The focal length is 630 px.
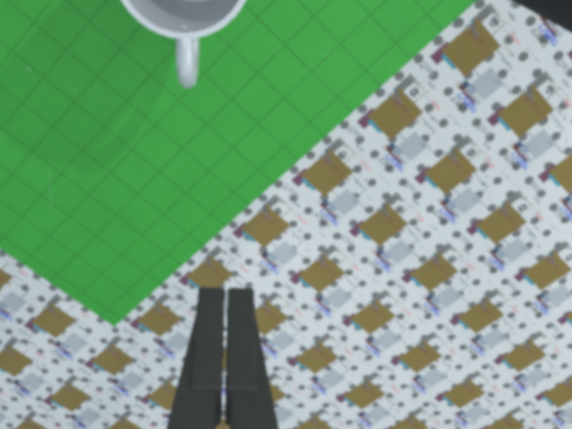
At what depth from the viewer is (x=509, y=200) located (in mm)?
1515

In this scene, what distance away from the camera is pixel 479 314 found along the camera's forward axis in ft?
5.522

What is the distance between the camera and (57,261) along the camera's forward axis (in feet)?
1.555

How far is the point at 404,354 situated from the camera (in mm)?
1741

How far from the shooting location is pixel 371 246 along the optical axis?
1.558 metres

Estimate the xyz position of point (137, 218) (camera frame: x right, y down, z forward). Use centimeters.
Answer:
(-11.1, 0.3, 45.9)

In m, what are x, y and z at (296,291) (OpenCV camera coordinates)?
(0.026, 0.199, 1.614)

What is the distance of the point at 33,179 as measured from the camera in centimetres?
43.8

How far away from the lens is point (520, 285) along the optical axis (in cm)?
164.3

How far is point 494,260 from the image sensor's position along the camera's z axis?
1.599 meters

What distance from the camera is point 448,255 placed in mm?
1584

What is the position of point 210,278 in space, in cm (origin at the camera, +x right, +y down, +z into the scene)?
(-19.1, 16.2, 157.9)
